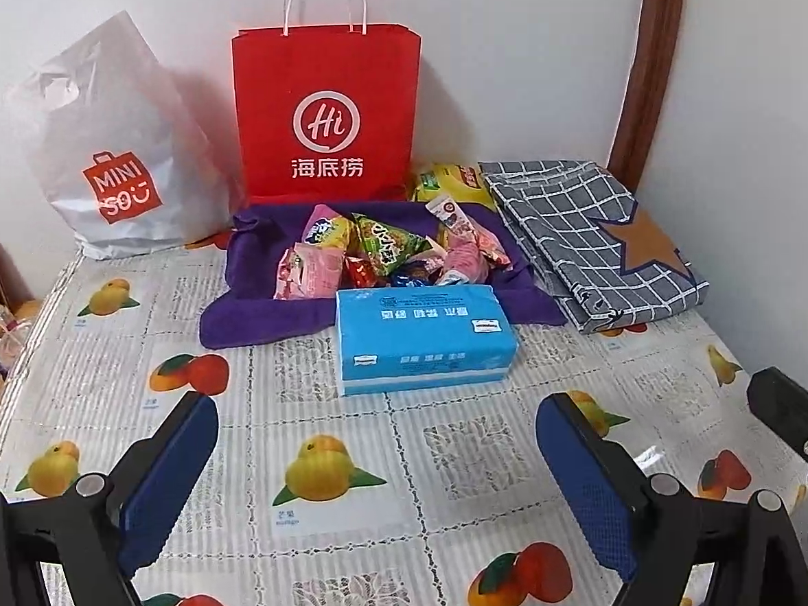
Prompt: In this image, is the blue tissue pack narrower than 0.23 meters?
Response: Yes

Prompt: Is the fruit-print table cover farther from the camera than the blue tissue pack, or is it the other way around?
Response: The blue tissue pack

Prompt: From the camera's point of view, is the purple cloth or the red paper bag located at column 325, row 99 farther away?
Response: The red paper bag

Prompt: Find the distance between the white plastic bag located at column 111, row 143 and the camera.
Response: 0.40 meters

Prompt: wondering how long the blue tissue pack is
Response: 0.16 meters

